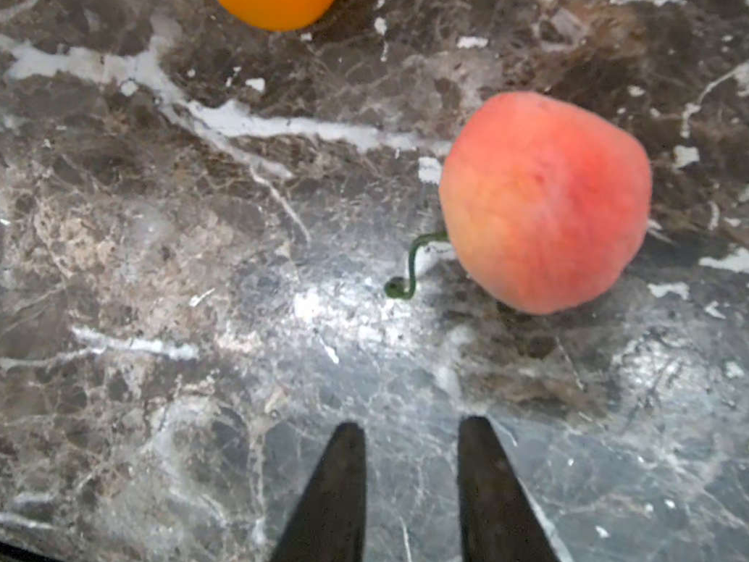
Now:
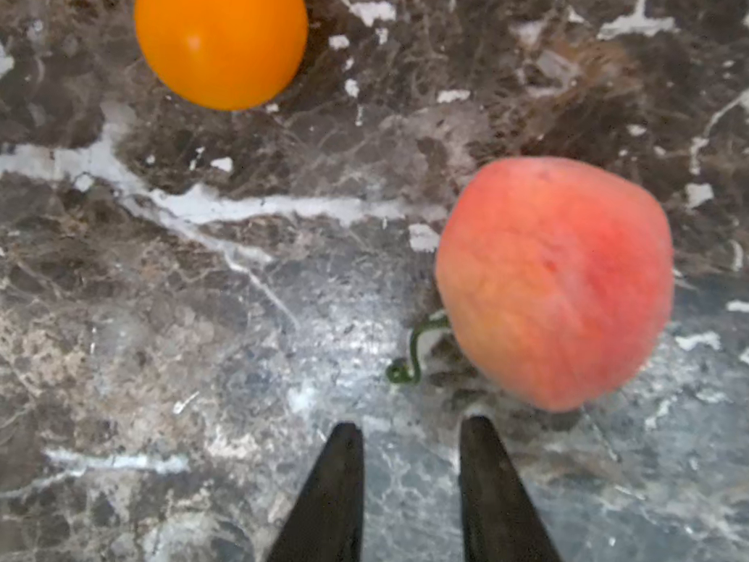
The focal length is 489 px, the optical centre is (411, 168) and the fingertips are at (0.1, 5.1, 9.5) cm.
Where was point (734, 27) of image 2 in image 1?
[737, 5]
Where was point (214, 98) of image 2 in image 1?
[260, 19]
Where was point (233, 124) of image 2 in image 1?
[269, 48]
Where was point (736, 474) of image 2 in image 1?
[689, 413]
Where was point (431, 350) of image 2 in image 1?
[426, 272]
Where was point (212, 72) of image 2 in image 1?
out of view
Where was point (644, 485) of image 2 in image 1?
[604, 415]
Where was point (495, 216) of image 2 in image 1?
[495, 134]
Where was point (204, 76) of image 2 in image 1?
out of view
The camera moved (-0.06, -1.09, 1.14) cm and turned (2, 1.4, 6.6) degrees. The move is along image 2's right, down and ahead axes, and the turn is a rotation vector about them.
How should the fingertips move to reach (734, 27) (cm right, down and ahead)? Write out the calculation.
Same point in image 1: (737, 5)
Lens distortion: small
Corrected for the turn = (737, 5) rotated by (-2, -1.4, -6.6) degrees = (697, -9)
Disparity in x = 697 − 734 = -37 px
Pixels from centre = 697 − 411 = 286 px
Depth = (focal length × move right − pixels from centre × move ahead) / disparity = (489 × (-0.06) − 286 × 1.14) / (-37) = (-29.34 − 326.04) / (-37) = -355.38 / (-37) = 9.6 cm
Right of the camera ≈ 6.4 cm
Down from the camera ≈ -2.6 cm
From the fingertips = (right, down, depth) − fingertips = (6.4, -2.6, 9.6) − (0.1, 5.1, 9.5) = (6.3, -7.7, 0.1) cm
Would closing now pinch that exact spot? no
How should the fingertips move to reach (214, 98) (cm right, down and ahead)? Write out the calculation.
Same point in image 1: (260, 19)
Lens distortion: small, but non-square pixels can throw off triangulation
Depth by eye ≈ 9.8 cm
Right of the camera = (x − centre x) × depth / focal length = (214 − 411) × 9.8 / 489 = -3.9 cm
Down from the camera = (y − centre y) × depth / focal length = (98 − 168) × 9.8 / 489 = -1.4 cm
From the fingertips = (right, down, depth) − fingertips = (-3.9, -1.4, 9.8) − (0.1, 5.1, 9.5) = (-4.0, -6.5, 0.3) cm
Would closing now pinch that exact spot? no
